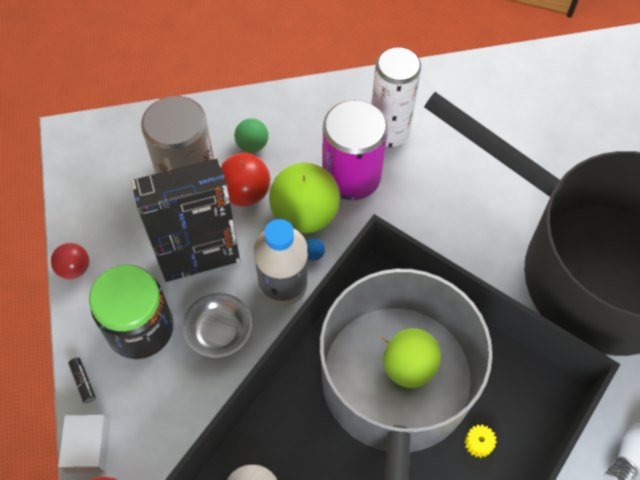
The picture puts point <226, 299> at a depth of 36 inches.
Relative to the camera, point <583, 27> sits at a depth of 83 inches.
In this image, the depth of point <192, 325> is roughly 35 inches.
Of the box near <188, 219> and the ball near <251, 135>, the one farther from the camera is the ball.
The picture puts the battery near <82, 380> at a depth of 34 inches.
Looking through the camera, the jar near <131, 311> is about 32 inches away.
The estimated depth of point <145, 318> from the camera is 32 inches.
